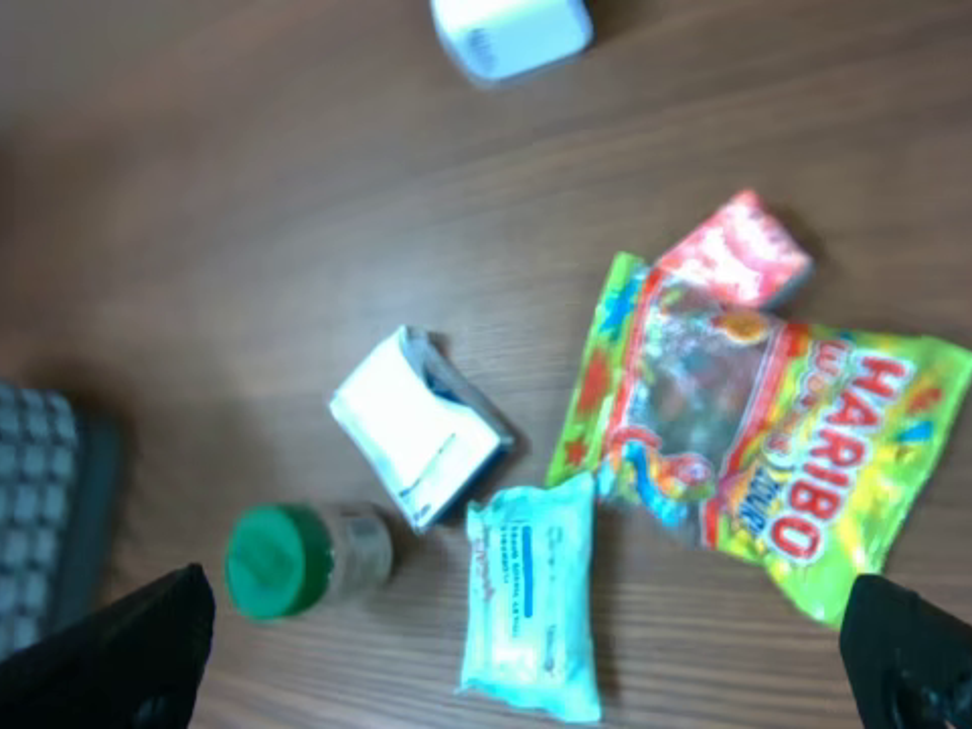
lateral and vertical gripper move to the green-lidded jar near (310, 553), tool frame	Left by 0.12 metres, then down by 0.18 metres
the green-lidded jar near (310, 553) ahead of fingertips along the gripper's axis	0.22 metres
